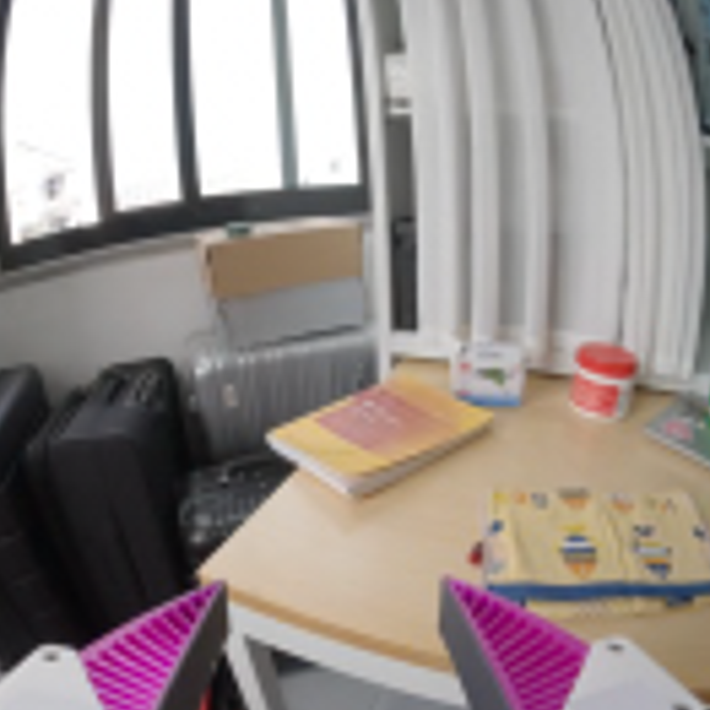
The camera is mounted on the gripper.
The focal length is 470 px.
The red cup @ x=609, y=376 is less than 34 cm from camera, true? Reply YES or NO.

NO

depth from camera for the spot at pixel x=143, y=512

78.0 cm

Which object has the greater depth, the spot at pixel x=338, y=29 or the spot at pixel x=414, y=501?

The spot at pixel x=338, y=29

In terms of distance from the camera, does the round wooden table @ x=392, y=577 exceed the spot at pixel x=241, y=40? Reply YES or NO.

NO

When you look at this photo, can you tell me which of the two, the folded towel @ x=609, y=544 or the spot at pixel x=598, y=192, is positioned farther away from the camera that took it?

The spot at pixel x=598, y=192

Checking: how far is the spot at pixel x=409, y=523 from my camera right now?

43.2 cm

What distance is the spot at pixel x=360, y=485 from the camera at?

46.4 cm

Straight-line distance, the folded towel @ x=609, y=544 to the round wooden table @ x=392, y=577?

20.9 cm

